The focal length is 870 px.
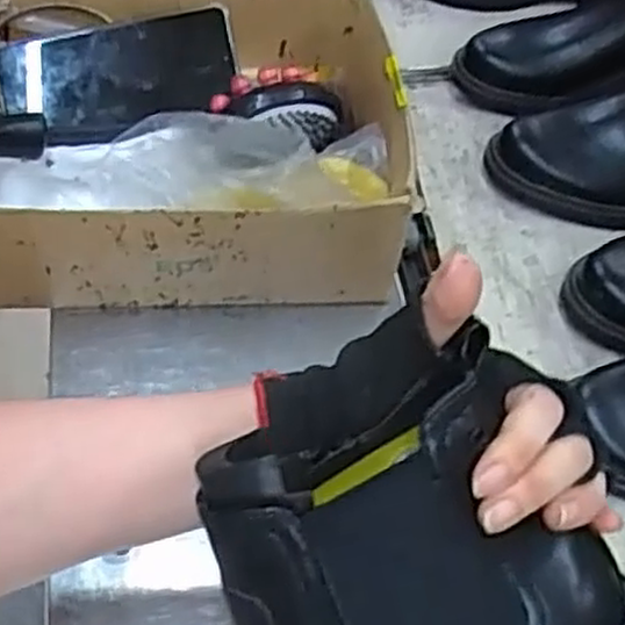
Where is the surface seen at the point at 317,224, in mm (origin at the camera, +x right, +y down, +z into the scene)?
(1, -50, 490)

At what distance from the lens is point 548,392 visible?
12.95 inches

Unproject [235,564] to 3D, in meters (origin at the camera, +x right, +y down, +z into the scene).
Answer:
(-0.029, 0.090, 0.323)

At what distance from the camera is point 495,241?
2.138ft

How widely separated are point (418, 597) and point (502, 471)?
2.16 inches

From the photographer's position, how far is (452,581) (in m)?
0.327

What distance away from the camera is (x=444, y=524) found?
12.67 inches

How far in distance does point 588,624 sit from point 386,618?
0.252 ft

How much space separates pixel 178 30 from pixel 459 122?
0.825 feet

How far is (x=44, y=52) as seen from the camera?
21.73 inches

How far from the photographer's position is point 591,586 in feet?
1.141

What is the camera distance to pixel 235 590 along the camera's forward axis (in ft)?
1.068

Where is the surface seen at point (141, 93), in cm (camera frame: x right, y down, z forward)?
(-11.6, -14.8, 56.8)

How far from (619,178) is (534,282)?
0.107 m

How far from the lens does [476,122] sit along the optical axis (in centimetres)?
70.5

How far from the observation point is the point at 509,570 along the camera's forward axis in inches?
13.00

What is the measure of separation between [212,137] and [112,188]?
7.3 cm

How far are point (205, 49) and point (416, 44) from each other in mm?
269
